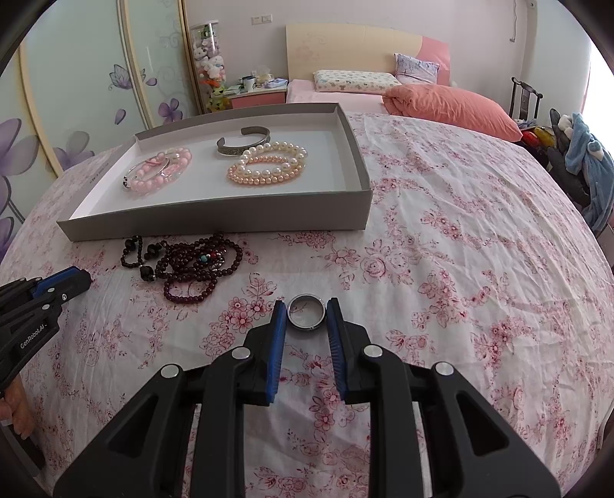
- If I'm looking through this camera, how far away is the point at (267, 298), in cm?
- 13.4 cm
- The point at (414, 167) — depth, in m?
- 0.221 m
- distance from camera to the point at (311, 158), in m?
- 0.230 m
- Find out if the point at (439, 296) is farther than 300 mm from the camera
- no
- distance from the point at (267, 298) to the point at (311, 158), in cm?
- 15.6 cm
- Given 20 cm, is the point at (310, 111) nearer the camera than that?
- no
